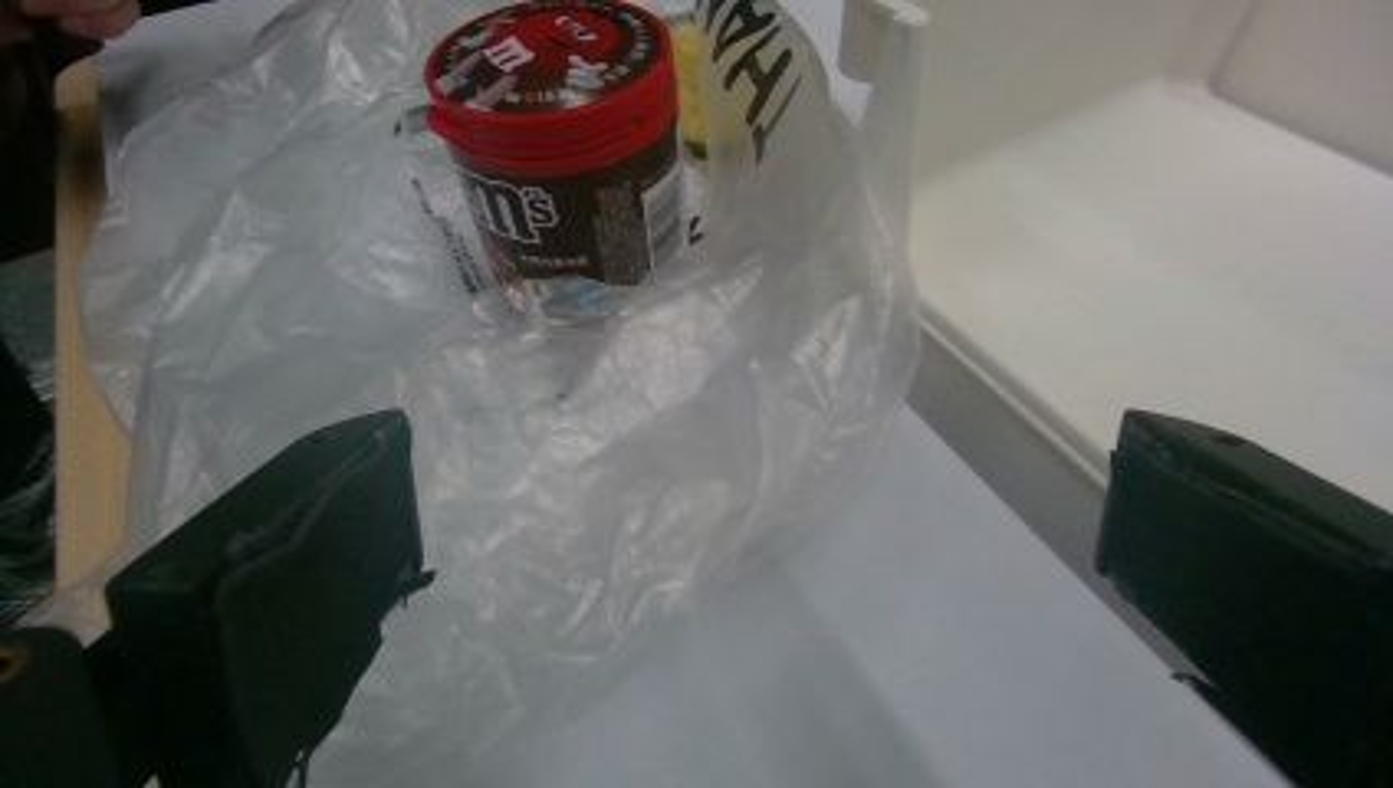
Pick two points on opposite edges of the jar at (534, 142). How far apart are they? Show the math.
True span ≈ 5.7 cm
Edges: (448, 142), (675, 142)
Apparent span = 675 - 448 = 227 px
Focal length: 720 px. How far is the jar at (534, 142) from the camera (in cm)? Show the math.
Distance = focal length · true span / apparent span = 720 · 5.7 / 227 = 18.1 cm
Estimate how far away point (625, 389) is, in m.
0.168
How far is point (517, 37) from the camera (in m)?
0.182
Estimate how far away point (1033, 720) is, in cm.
14.7
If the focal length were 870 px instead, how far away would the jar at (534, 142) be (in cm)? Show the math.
Distance = focal length · true span / apparent span = 870 · 5.7 / 227 = 21.8 cm
